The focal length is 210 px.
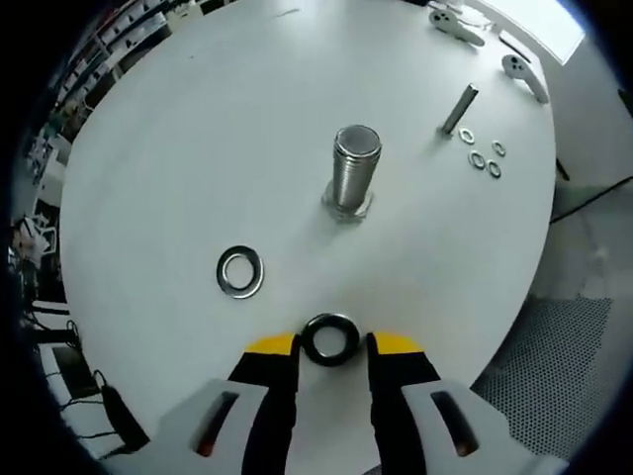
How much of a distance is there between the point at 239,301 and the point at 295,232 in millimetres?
61

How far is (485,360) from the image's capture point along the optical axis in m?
0.116

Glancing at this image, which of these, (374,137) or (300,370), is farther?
(300,370)

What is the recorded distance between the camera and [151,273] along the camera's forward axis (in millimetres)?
132

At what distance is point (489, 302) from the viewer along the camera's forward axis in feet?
0.413

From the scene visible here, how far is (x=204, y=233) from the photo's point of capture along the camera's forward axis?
138 mm

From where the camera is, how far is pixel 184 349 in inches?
4.72

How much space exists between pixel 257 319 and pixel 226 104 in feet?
0.680

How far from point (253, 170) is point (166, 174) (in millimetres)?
101

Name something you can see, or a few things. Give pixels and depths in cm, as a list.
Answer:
- thin bolt (459,110): 11.9 cm
- dark washer (330,338): 12.4 cm
- large threaded stud (353,170): 8.4 cm

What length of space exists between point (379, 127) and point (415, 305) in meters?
0.142

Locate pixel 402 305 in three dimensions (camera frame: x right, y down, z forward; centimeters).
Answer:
(4.7, 4.2, 12.8)

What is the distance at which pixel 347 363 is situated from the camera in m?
0.121

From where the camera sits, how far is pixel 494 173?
147 mm

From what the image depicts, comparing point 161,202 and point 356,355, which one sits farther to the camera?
point 161,202

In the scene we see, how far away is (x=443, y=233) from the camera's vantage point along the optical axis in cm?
13.7

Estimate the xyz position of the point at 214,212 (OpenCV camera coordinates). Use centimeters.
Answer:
(-8.8, -2.2, 14.1)

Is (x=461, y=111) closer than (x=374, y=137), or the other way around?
(x=374, y=137)
